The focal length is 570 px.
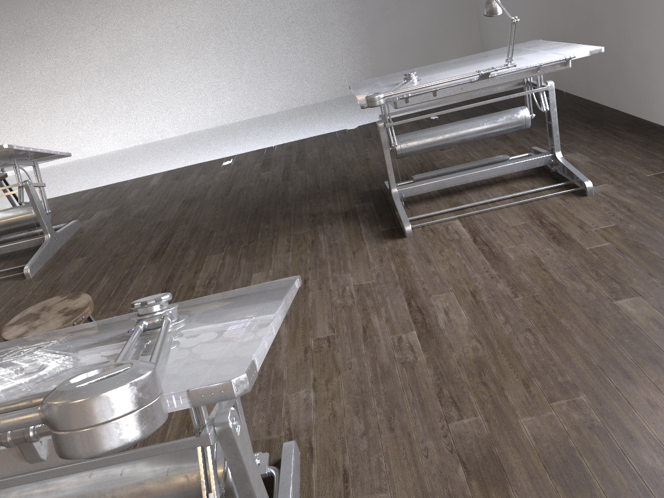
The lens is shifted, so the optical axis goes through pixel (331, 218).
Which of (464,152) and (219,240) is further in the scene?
(464,152)

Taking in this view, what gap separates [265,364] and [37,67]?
692cm

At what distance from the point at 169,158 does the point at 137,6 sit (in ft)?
7.35

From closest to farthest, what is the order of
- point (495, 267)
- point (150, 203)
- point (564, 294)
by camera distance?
point (564, 294), point (495, 267), point (150, 203)

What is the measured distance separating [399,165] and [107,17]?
16.6ft

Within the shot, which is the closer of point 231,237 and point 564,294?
point 564,294

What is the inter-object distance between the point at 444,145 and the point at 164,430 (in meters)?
2.41

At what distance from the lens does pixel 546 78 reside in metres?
5.83

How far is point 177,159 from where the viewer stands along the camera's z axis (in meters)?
6.61

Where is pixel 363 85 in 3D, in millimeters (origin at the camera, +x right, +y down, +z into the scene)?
(195, -827, 3568)

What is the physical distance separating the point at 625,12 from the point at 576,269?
2.54 metres

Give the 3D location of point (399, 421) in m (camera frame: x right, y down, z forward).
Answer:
(0.22, 0.67, 1.90)

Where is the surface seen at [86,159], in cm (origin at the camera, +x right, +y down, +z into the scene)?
(-341, -83, 797)

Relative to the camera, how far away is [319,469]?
1.79m

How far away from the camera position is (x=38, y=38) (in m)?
7.52

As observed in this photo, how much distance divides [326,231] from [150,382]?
9.75 feet

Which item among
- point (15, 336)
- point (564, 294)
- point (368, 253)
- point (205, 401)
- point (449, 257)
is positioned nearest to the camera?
point (205, 401)

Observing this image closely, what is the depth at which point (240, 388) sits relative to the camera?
749mm

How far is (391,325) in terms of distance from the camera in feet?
8.01

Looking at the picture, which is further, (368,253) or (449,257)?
(368,253)

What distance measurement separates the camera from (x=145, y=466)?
145cm

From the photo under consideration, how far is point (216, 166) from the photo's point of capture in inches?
230

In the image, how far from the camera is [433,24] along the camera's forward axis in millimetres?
7691
